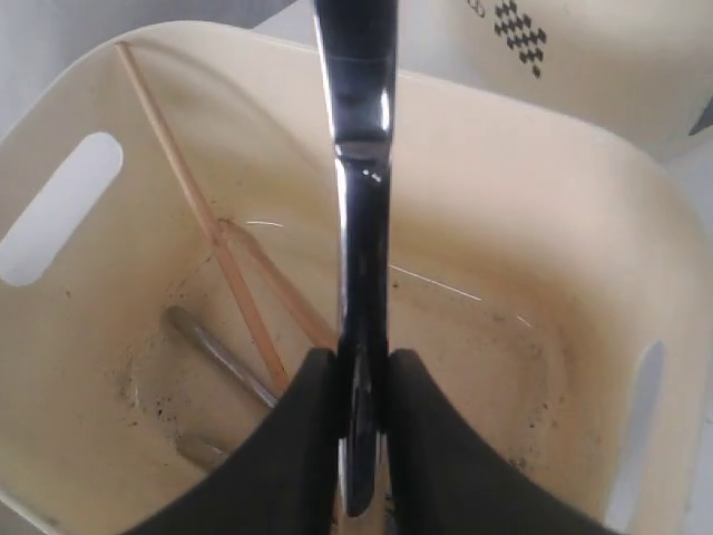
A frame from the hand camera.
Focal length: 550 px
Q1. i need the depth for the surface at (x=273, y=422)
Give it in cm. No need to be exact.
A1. I'd say 9 centimetres.

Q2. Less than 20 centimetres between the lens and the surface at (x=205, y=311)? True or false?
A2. false

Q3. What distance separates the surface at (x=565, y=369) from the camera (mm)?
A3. About 281 millimetres from the camera.

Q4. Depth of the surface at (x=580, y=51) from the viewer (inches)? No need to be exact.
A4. 10 inches from the camera.

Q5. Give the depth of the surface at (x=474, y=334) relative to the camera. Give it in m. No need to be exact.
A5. It's 0.30 metres away.

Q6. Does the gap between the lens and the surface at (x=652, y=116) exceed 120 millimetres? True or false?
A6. true

